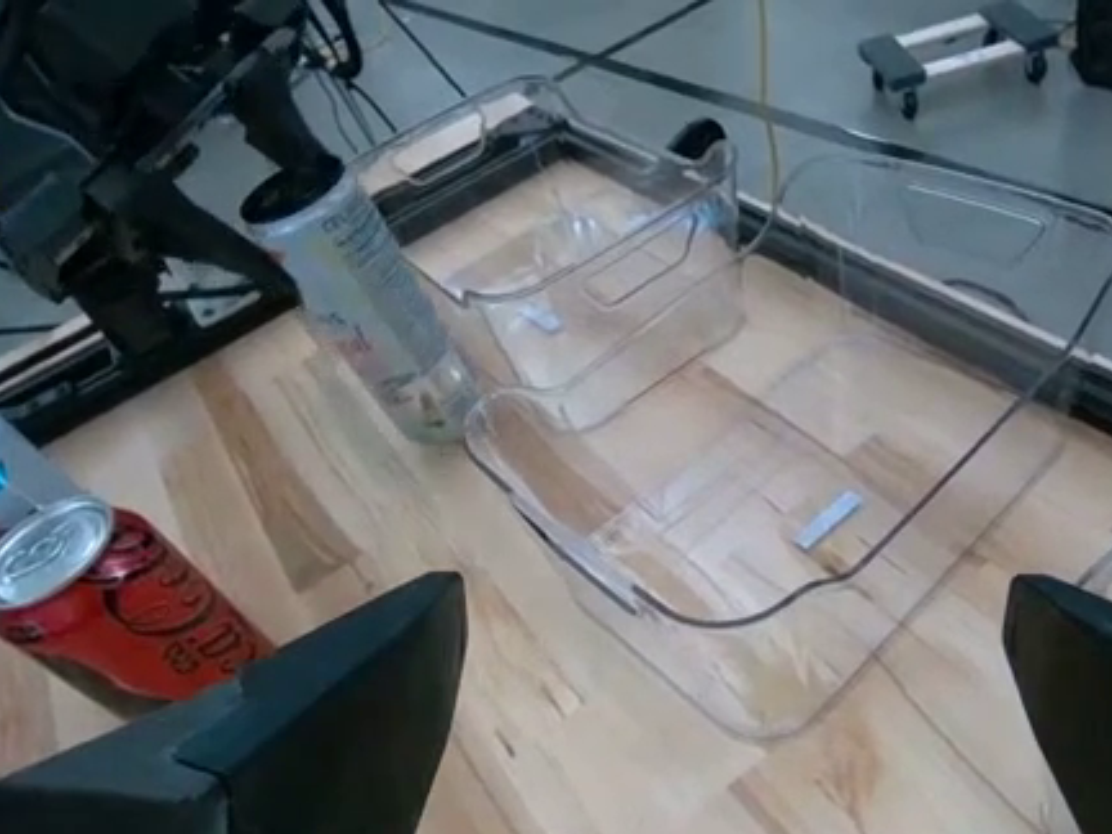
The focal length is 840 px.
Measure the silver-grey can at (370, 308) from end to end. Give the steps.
Real size ≈ 16.8 cm
Edges: (284, 173), (453, 438)
Size in pixels = √((453 - 284)² + (438 - 173)²) = 314 px
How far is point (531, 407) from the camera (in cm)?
51.3
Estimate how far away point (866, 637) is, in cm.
35.8
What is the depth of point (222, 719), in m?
0.07
